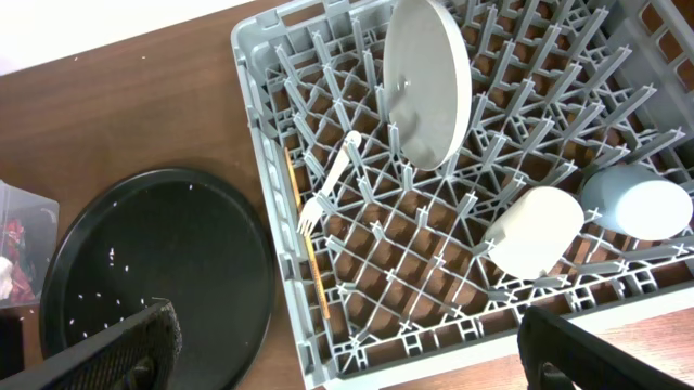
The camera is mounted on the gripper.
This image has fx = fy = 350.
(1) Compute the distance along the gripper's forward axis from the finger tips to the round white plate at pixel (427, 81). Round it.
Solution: 32 cm forward.
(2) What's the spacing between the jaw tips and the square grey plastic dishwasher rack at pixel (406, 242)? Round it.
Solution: About 37 cm.
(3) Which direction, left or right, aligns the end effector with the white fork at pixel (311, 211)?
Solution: left
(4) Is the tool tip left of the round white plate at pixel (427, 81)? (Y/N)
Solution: Y
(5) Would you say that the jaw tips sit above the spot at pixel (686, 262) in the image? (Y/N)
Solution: N.
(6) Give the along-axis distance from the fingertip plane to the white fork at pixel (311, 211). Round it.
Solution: 33 cm along the approach axis.
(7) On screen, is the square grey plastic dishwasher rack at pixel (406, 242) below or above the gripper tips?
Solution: In the frame, the square grey plastic dishwasher rack at pixel (406, 242) is above the gripper tips.
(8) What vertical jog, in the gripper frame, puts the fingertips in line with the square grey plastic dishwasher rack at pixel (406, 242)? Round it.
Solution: Move 17 cm down.
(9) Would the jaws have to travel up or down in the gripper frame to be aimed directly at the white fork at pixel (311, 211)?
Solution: The gripper should go down.
